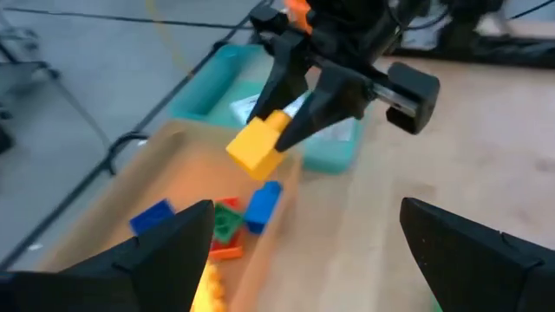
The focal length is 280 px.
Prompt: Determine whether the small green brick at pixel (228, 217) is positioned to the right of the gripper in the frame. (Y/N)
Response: N

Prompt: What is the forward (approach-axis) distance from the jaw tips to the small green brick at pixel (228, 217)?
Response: 15.1 cm

